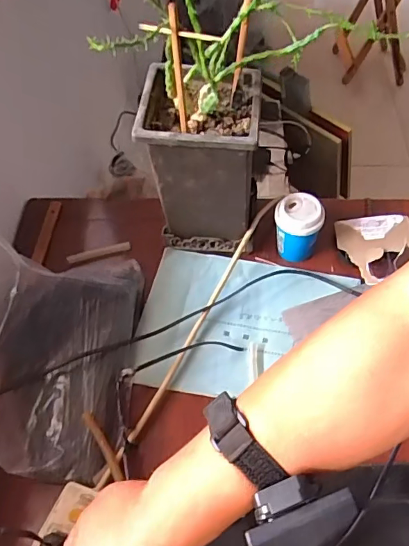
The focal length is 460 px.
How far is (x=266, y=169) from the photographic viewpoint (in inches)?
43.36

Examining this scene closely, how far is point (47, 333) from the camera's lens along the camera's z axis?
499 millimetres

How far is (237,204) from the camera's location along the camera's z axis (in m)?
0.540

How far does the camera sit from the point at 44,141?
4.642ft

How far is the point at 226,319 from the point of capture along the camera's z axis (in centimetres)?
54.0

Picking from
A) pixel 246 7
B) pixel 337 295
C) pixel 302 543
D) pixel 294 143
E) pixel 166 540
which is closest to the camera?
pixel 302 543

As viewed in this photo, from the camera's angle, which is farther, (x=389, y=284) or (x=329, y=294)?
(x=329, y=294)

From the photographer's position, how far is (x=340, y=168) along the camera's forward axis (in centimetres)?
125.3

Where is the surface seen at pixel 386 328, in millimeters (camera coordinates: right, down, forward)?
(104, 32, 247)

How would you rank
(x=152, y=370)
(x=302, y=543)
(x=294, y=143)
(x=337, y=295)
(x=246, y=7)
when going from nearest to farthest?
(x=302, y=543) → (x=246, y=7) → (x=152, y=370) → (x=337, y=295) → (x=294, y=143)

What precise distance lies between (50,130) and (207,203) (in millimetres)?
993

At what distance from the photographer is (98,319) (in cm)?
51.0

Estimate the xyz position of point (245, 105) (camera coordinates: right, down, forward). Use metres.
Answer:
(0.049, -0.183, 0.531)

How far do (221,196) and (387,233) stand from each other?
22.2cm

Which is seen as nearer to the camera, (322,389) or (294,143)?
(322,389)

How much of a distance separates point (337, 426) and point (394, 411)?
36mm

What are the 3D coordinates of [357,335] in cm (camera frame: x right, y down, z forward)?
(9.0, 3.7, 25.7)

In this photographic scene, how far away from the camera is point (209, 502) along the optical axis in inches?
10.81

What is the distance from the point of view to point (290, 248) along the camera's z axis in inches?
22.61

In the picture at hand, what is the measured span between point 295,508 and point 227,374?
0.260 metres

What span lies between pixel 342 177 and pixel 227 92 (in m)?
0.842

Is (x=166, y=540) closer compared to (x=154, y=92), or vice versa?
(x=166, y=540)

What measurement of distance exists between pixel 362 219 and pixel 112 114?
0.965 metres
